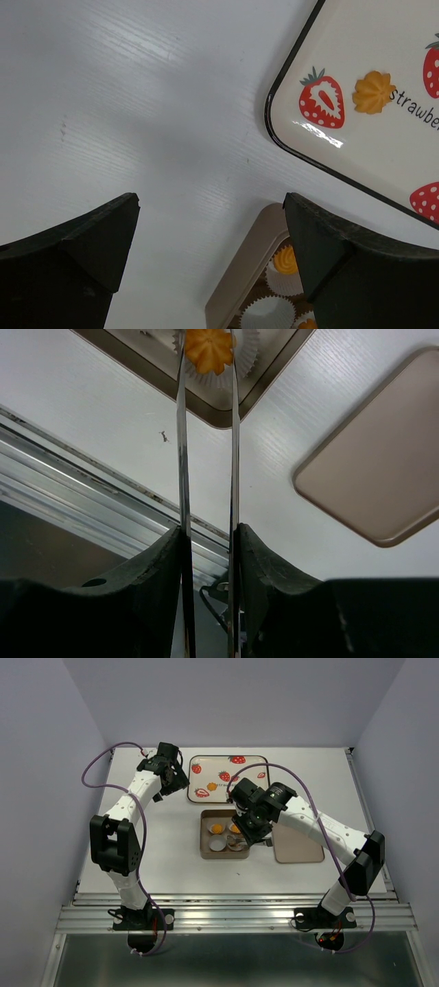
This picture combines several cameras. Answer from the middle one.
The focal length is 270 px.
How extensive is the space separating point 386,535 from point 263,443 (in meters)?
0.22

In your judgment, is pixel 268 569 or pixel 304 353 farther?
pixel 304 353

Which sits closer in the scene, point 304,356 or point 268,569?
point 268,569

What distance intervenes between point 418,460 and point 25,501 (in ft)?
1.57

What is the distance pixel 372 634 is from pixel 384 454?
12.46 inches

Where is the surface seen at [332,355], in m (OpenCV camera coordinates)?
(0.101, -0.127, 0.243)

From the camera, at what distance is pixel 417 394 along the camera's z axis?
0.842 ft

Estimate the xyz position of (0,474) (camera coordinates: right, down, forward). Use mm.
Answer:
(-268, -25, 325)

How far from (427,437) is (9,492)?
1.612 ft

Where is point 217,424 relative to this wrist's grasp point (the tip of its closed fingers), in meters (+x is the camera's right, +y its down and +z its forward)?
(0.002, -0.079, 0.079)

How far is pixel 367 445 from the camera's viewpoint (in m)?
0.29

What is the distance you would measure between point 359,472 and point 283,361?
0.533ft

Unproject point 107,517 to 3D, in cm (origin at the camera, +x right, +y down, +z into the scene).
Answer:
(-15.2, 2.9, 36.1)

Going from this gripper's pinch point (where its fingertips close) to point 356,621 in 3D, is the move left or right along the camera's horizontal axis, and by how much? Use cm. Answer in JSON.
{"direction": "right", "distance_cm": 2.1}

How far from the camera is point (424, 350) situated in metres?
0.24

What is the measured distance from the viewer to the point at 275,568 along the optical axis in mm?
85

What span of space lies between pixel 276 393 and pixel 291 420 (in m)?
0.03

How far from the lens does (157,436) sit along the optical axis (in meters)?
0.30

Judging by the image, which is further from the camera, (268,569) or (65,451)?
(65,451)

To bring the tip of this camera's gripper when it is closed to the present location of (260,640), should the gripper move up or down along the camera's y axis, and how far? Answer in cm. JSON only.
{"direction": "down", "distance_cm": 1.7}

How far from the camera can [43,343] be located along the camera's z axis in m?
0.24

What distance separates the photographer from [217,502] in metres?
0.34

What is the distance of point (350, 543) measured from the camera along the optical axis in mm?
377

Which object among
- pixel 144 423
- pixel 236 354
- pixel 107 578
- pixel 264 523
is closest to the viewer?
pixel 107 578

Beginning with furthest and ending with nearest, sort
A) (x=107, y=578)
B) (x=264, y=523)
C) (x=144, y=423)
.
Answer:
(x=264, y=523)
(x=144, y=423)
(x=107, y=578)

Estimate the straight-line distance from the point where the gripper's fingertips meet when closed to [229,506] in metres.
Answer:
0.20

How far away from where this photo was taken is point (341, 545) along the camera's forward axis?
1.243 ft
